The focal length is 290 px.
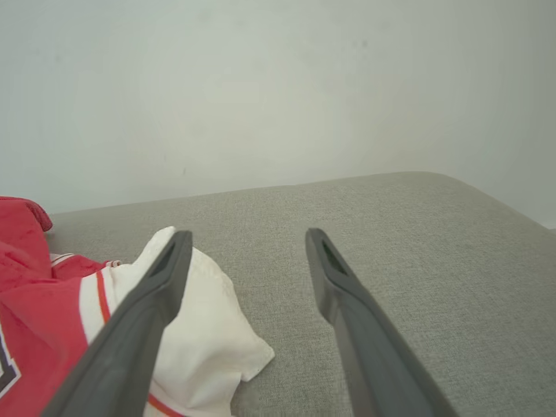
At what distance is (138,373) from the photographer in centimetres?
6.0

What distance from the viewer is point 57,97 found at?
52.6 centimetres

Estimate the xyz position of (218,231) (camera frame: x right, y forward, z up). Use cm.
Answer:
(-7.1, 33.6, -2.8)

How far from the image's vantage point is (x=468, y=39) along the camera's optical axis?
1.795ft

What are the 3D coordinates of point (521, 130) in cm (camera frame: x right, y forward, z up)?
(51.3, 61.9, 16.4)

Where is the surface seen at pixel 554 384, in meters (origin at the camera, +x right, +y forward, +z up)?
(0.165, 0.159, -0.104)

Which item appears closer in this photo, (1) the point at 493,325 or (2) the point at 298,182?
(1) the point at 493,325

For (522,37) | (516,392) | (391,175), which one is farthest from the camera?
(522,37)

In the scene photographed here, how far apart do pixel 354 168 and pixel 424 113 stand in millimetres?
171

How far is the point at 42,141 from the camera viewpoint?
55.3 centimetres

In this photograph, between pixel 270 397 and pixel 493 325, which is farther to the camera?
pixel 493 325

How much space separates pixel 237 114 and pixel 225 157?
9.0 centimetres

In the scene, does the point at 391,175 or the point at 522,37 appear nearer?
the point at 391,175

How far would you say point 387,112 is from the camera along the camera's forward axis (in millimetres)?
590

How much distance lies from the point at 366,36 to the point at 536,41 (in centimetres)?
32.8

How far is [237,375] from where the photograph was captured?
167mm

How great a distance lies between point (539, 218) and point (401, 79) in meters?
0.510

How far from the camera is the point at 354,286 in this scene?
0.268ft

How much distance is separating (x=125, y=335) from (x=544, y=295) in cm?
29.8

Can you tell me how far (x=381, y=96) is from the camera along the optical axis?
57.7 centimetres

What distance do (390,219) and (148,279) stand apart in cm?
31.0

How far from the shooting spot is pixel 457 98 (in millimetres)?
588

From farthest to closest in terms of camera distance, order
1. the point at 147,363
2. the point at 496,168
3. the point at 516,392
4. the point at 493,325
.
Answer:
1. the point at 496,168
2. the point at 493,325
3. the point at 516,392
4. the point at 147,363
